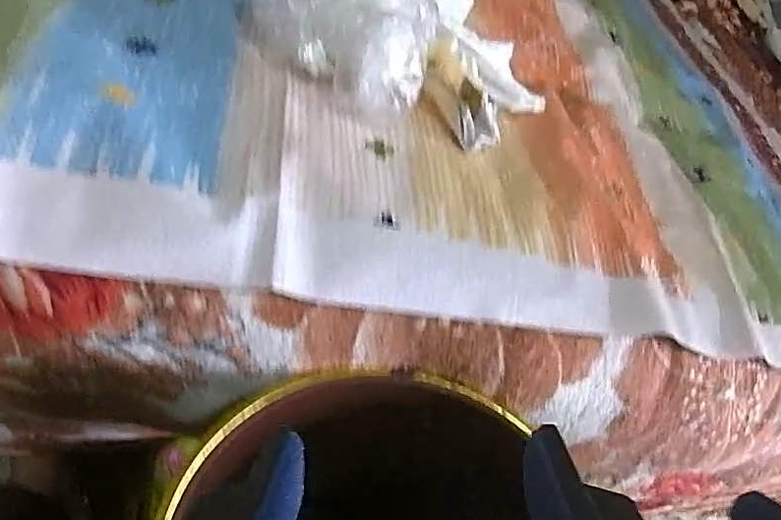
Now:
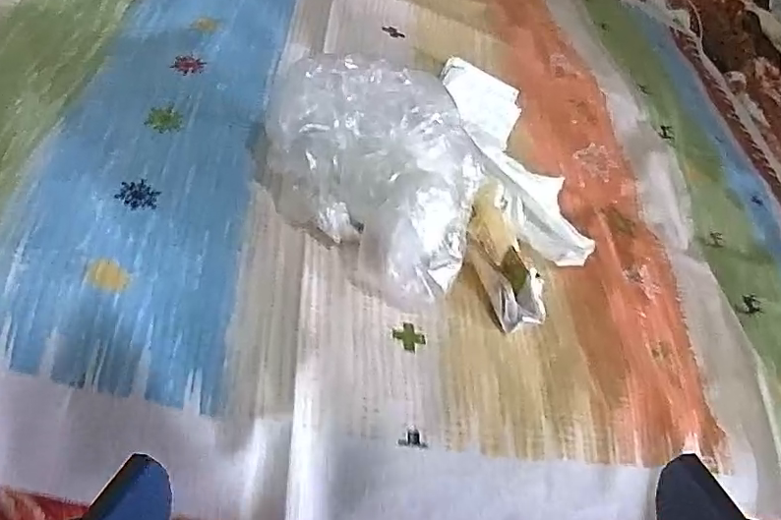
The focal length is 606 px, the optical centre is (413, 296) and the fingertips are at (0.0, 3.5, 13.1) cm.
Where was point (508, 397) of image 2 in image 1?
[471, 198]
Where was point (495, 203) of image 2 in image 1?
[452, 51]
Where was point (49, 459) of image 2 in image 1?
[61, 234]
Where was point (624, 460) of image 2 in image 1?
[583, 263]
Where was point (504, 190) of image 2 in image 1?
[460, 46]
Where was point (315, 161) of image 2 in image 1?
[294, 6]
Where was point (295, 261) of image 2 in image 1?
[279, 91]
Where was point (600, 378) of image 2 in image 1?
[556, 197]
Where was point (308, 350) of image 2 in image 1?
[292, 147]
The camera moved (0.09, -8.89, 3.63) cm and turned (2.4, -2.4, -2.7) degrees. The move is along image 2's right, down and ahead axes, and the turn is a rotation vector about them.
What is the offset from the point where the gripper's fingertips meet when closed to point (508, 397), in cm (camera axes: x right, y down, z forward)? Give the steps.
In image 1: (471, 198)
Lens distortion: small
Without the rotation = (471, 198) rotated by (-2.4, 2.4, 2.7) degrees = (500, 227)
Parallax in y = 227 − 397 = -170 px
Pixels from centre = 227 − 296 = -69 px
Depth = (focal length × move down − pixels from centre × move ahead) / parallax = (606 × (-8.89) − (-69) × 3.63) / (-170) = (-5387.34 − (-250.47)) / (-170) = -5136.87 / (-170) = 30.2 cm
Right of the camera = (x − centre x) × depth / focal length = (508 − 413) × 30.2 / 606 = 4.7 cm
Down from the camera = (y − centre y) × depth / focal length = (397 − 296) × 30.2 / 606 = 5.0 cm
From the fingertips = (right, down, depth) − fingertips = (4.7, 5.0, 30.2) − (0.0, 3.5, 13.1) = (4.7, 1.5, 17.1) cm
Is that point where the fingertips would close? no
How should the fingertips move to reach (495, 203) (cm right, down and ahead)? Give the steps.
In image 1: (452, 51)
Lens distortion: too large to triangulate
Depth by eye ≈ 33.6 cm
Right of the camera = (x − centre x) × depth / focal length = (495 − 413) × 33.6 / 606 = 4.5 cm
Down from the camera = (y − centre y) × depth / focal length = (203 − 296) × 33.6 / 606 = -5.2 cm
From the fingertips = (right, down, depth) − fingertips = (4.5, -5.2, 33.6) − (0.0, 3.5, 13.1) = (4.5, -8.7, 20.5) cm
Is that point where the fingertips would close? no
